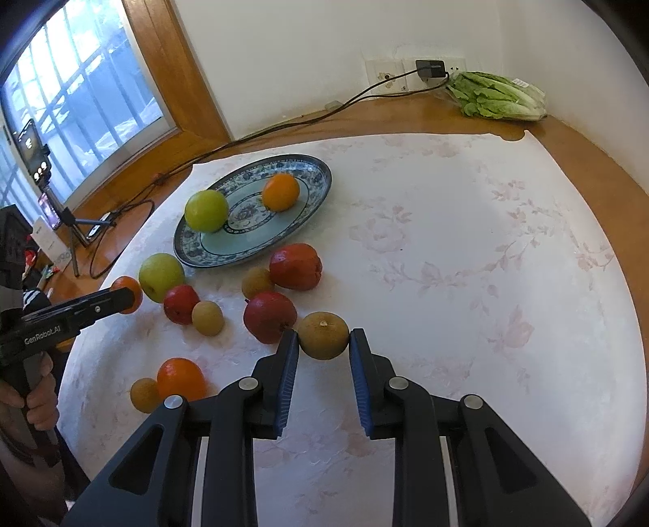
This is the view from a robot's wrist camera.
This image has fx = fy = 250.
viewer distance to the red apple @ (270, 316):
137 mm
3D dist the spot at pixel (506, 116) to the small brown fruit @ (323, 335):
464 mm
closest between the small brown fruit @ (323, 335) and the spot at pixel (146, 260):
The small brown fruit @ (323, 335)
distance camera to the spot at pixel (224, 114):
429 mm
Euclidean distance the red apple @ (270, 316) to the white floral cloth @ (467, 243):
143 mm
